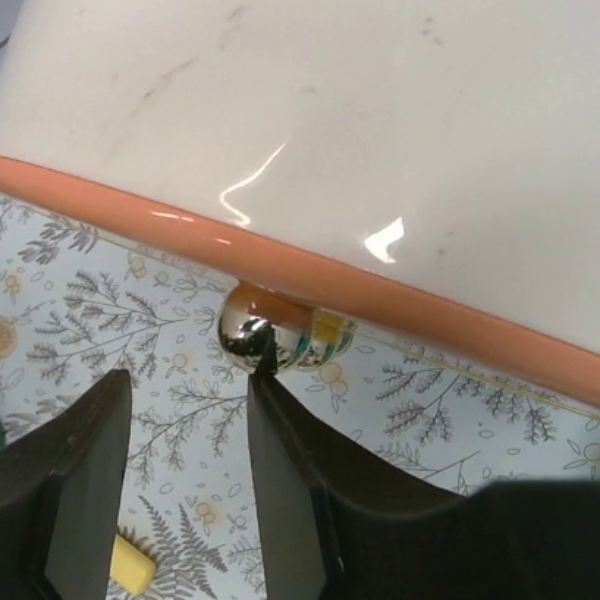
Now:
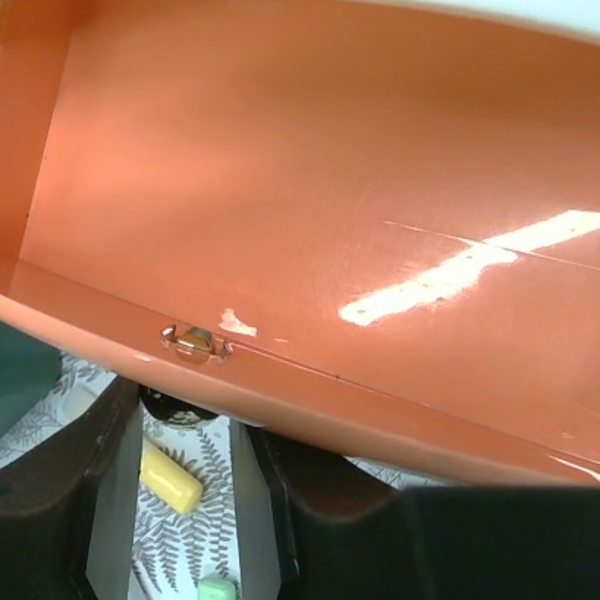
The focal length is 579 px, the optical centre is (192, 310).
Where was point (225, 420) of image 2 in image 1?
[177, 495]
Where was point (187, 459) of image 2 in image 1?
[137, 537]
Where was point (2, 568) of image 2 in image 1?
on the gripper
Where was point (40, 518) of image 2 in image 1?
on the gripper
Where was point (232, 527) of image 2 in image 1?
out of view
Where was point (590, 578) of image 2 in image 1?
on the gripper
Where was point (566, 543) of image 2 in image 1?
on the gripper
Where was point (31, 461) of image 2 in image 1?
on the gripper
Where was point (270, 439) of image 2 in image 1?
on the gripper
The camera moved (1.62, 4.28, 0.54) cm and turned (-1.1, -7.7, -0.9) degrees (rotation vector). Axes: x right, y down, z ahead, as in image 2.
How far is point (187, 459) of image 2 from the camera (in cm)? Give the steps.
Match in image 1: (137, 537)
Lens distortion: small
Without the rotation = (137, 537) rotated by (1.1, 7.7, 0.9) degrees = (212, 523)
Shift in y = 523 - 459 = 64 px
Pixels from centre = 523 - 310 = 213 px
Depth = (focal length * move down - pixels from centre * move ahead) / shift = (579 * 4.28 - 213 * 0.54) / 64 = (2478.12 - 115.02) / 64 = 2363.1 / 64 = 36.9 cm
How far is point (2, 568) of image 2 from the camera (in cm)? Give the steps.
Match in image 1: it moves with the camera, so can't triangulate
Depth by eye: about 4.8 cm
